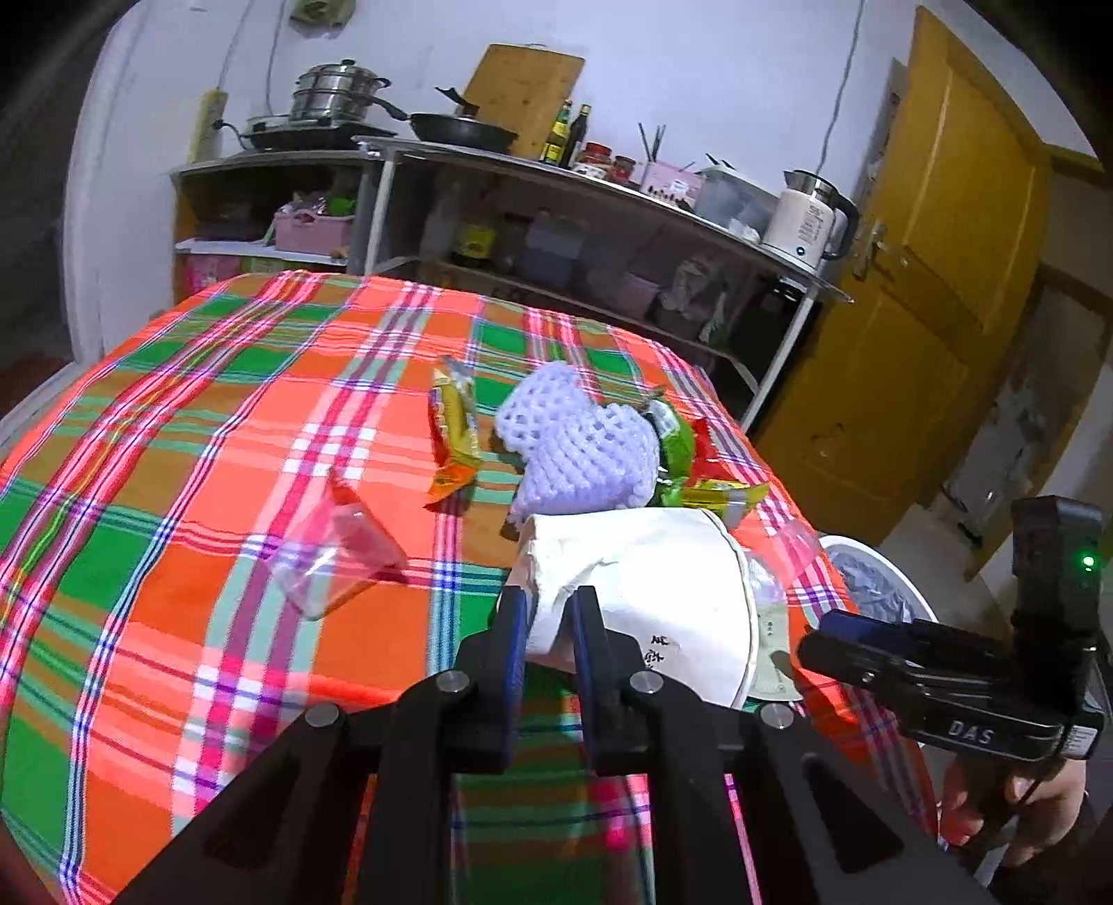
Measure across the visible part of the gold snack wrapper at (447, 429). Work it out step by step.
Physical span ≈ 2.3 cm
Edge pixels: (432, 429), (477, 430)
Span in the image = √((477 - 432)² + (430 - 429)²) = 45 px
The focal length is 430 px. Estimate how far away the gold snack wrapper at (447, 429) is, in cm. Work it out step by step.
Distance = focal length × physical span / span in the image = 430 × 2.3 / 45 = 22.0 cm
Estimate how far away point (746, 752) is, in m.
0.06
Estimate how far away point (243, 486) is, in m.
0.17
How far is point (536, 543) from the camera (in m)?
0.13
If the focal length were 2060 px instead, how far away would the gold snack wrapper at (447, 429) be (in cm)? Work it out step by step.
Distance = focal length × physical span / span in the image = 2060 × 2.3 / 45 = 105.3 cm
